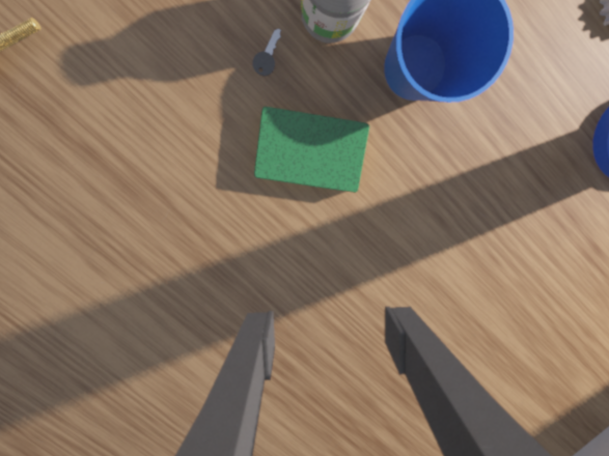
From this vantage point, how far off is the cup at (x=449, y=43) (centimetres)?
Close to 32.3 centimetres.
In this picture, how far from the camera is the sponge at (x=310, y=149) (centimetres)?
I'd say 33.0 centimetres.
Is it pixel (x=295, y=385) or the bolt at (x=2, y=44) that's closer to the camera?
Should be the bolt at (x=2, y=44).
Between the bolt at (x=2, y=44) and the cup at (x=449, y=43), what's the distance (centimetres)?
It comes to 37.9 centimetres.
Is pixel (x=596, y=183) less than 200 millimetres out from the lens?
no
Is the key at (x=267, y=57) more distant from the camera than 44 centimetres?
no
